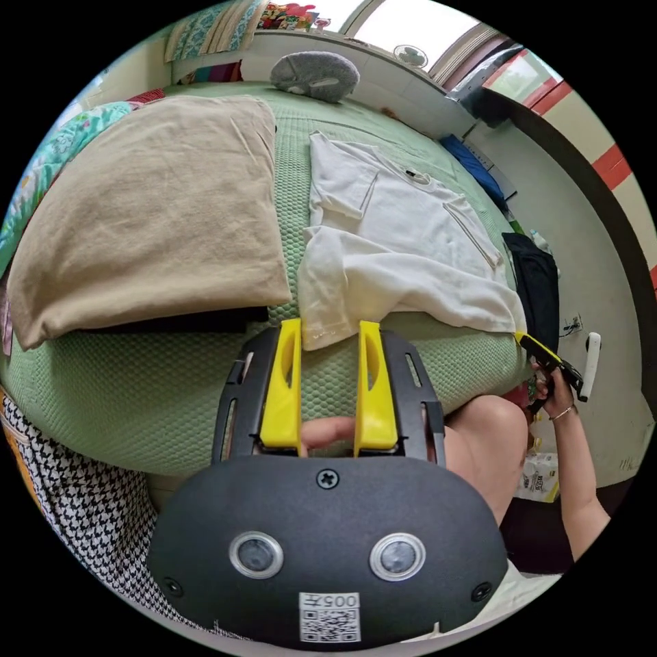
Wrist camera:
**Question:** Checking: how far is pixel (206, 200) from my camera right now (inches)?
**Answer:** Around 4.5in.

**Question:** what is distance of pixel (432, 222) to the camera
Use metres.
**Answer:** Around 0.317m.

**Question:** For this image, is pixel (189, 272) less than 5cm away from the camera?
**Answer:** No

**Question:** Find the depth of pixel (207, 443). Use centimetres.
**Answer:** Its depth is about 14.3cm.

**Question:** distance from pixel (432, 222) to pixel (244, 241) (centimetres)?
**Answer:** roughly 36.0cm

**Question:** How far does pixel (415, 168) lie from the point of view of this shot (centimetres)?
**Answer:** About 39.6cm from the camera.

